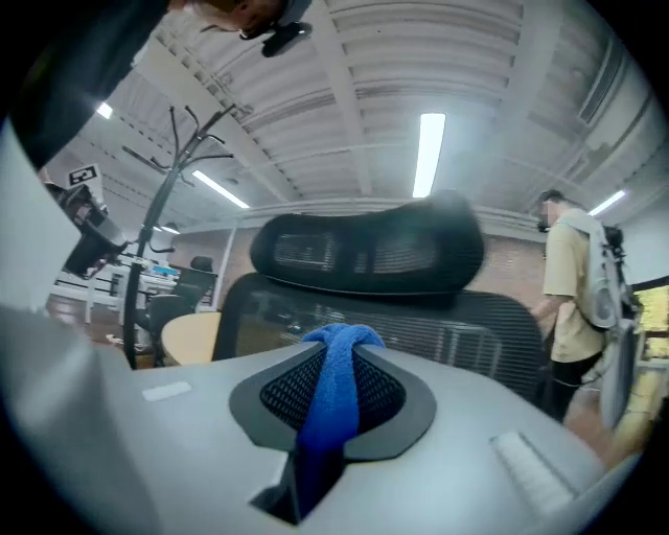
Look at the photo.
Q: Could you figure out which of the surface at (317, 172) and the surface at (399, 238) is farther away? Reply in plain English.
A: Checking the surface at (317, 172) against the surface at (399, 238), the farther from the camera turns out to be the surface at (317, 172).
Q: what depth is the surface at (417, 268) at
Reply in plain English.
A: The z-distance from the camera to the surface at (417, 268) is 17.4 cm.
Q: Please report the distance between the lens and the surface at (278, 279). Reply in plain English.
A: The surface at (278, 279) has a depth from the camera of 28.4 cm.
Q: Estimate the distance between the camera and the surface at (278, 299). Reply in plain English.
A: From the look of it, the surface at (278, 299) is 27.2 cm from the camera.
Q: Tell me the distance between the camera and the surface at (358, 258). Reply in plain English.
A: The surface at (358, 258) has a depth from the camera of 22.6 cm.
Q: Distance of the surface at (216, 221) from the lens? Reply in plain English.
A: The estimated depth of the surface at (216, 221) from the camera is 433.8 cm.
